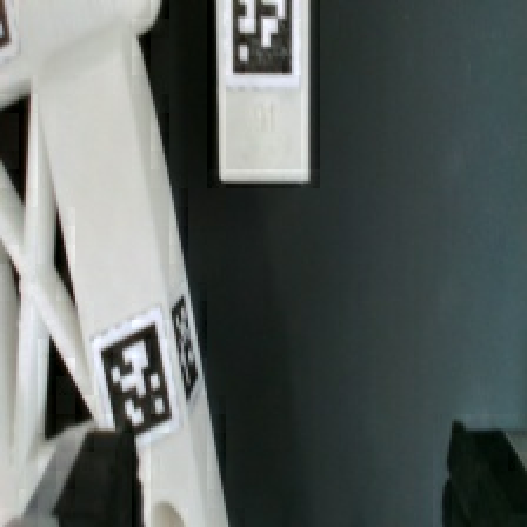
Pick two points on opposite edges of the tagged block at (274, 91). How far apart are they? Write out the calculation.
Physical size ≈ 3.1 cm
Endpoints: (217, 91), (309, 91)
Size in pixels = 309 − 217 = 92 px
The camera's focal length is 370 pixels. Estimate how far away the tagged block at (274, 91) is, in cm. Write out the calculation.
Distance from the camera = focal length × physical size ÷ size in pixels = 370 × 3.1 ÷ 92 = 12.5 cm
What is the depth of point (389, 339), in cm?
16.1
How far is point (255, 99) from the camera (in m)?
0.126
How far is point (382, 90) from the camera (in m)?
0.155
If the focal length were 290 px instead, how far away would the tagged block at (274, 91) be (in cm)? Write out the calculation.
Distance from the camera = focal length × physical size ÷ size in pixels = 290 × 3.1 ÷ 92 = 9.8 cm
